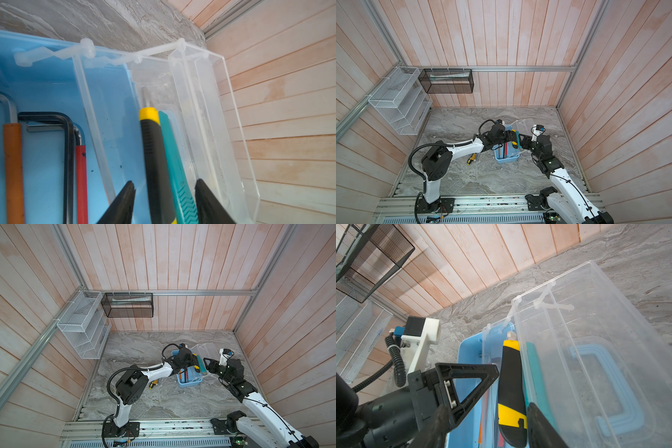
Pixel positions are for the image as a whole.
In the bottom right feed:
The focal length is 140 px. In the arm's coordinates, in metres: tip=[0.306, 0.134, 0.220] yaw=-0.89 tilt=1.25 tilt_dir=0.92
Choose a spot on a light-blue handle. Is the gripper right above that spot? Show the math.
Light-blue handle: pixel (630, 420)
Where the gripper would land: (558, 439)
Offset right in the image ≈ 0.099 m
Offset up in the image ≈ 0.014 m
Image right, in the arm's axes = (cos(yaw), sin(yaw)) = (cos(-0.89), sin(-0.89)) = (0.629, -0.777)
Image up, in the arm's axes = (-sin(yaw), cos(yaw)) = (0.777, 0.629)
Move = offset right * image right + offset up * image up = 0.099 * (0.629, -0.777) + 0.014 * (0.777, 0.629) = (0.073, -0.068) m
Goal = tip + move = (0.306, 0.134) + (0.073, -0.068) = (0.379, 0.066) m
Length of the move = sqrt(0.073^2 + (-0.068)^2) = 0.100 m
Lined up (within 0.02 m)? 0.100 >= 0.02, so no
